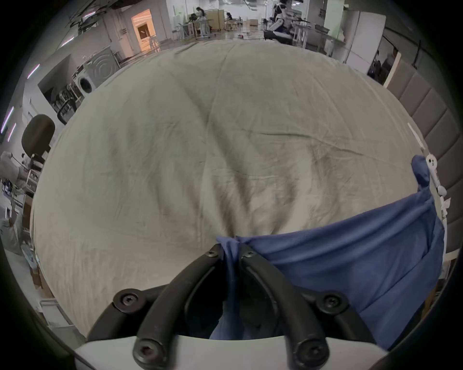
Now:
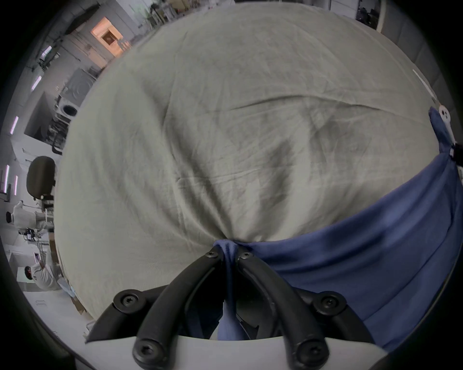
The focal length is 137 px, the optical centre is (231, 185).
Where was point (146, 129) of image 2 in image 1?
[185, 126]
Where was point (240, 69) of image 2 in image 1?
[269, 107]
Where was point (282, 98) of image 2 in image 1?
[295, 136]
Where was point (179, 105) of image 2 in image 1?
[219, 118]
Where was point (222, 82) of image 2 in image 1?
[255, 112]
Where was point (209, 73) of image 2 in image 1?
[246, 102]
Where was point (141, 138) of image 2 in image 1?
[179, 131]
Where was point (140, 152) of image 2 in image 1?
[176, 142]
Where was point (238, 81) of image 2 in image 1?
[267, 115]
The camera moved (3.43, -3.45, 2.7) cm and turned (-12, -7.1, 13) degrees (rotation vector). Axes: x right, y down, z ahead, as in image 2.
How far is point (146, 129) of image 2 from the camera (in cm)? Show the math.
In image 1: (185, 126)
Lens distortion: too large to triangulate
Depth by eye ~ 12.6 cm
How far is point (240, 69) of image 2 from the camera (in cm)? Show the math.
In image 1: (269, 107)
Lens distortion: too large to triangulate
Depth by eye ~ 11.2 cm
